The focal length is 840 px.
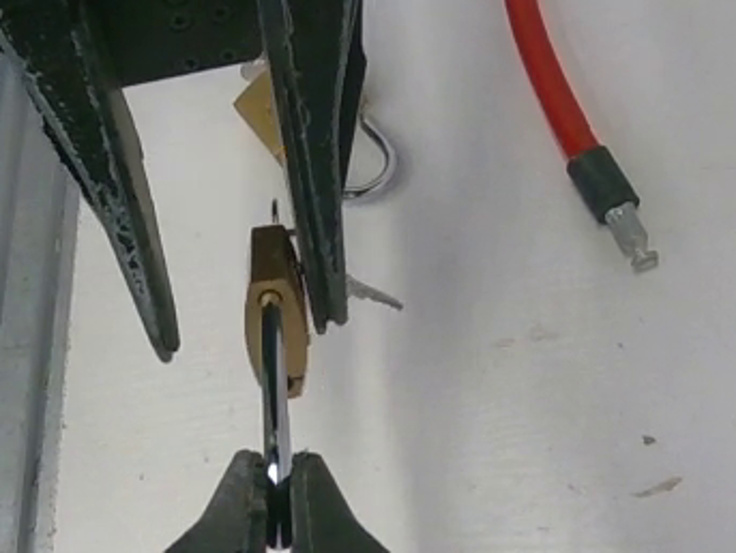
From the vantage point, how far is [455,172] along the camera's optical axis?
352mm

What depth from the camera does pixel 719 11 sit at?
35.4 centimetres

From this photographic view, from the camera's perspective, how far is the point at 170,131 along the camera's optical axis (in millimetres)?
402

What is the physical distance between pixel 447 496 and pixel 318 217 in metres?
0.154

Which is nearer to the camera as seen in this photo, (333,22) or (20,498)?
(333,22)

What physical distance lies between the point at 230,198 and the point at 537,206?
133 millimetres

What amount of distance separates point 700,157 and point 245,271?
0.182 m

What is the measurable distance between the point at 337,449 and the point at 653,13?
0.713ft

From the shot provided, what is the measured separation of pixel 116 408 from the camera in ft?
1.122

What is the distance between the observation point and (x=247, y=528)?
0.333ft

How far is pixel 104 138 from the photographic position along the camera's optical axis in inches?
6.42

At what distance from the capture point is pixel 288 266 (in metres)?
0.177

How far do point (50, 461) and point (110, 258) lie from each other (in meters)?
0.097

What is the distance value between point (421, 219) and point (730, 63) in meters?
0.130

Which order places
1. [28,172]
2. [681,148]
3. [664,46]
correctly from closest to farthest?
[681,148] < [664,46] < [28,172]

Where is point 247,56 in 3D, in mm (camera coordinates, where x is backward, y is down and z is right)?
(-217, -55, -31)

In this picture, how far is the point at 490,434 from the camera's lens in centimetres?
29.9

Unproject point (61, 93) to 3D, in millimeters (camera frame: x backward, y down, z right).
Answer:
(-159, -35, -59)

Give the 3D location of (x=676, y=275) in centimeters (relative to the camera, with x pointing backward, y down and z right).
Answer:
(-30.9, 0.1, 10.9)

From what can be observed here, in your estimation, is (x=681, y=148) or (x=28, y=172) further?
(x=28, y=172)

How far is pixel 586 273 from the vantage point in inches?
12.50

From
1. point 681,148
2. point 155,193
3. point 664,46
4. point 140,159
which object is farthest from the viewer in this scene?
point 155,193

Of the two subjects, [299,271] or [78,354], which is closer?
[299,271]
